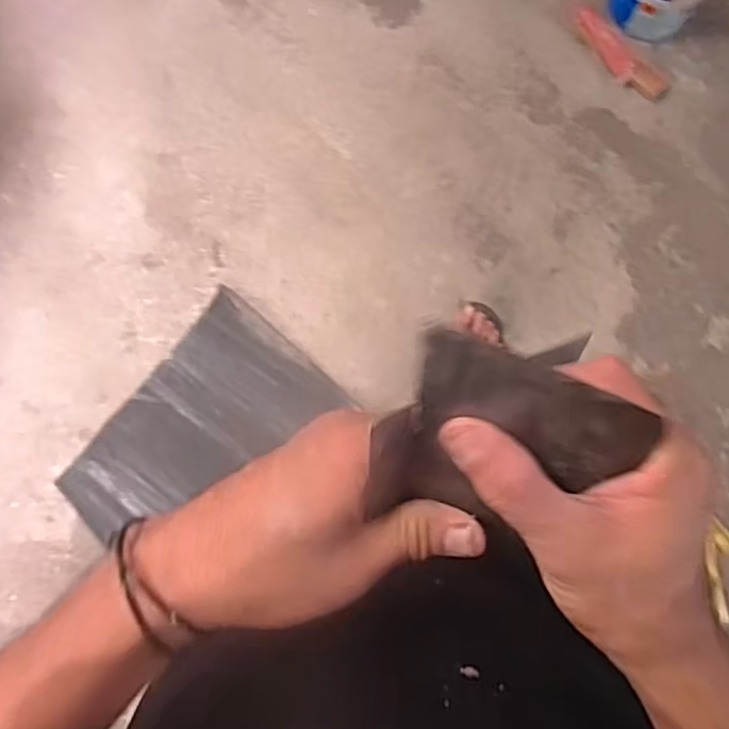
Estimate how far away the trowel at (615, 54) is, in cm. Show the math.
Edges: (576, 15), (661, 99)
Physical size ~ 24.6 cm
Apparent size = sqrt((661 - 576)**2 + (99 - 15)**2) = 120 px
Focal length ~ 700 px
Distance from the camera = focal length * physical size / apparent size = 700 * 24.6 / 120 = 143.5 cm
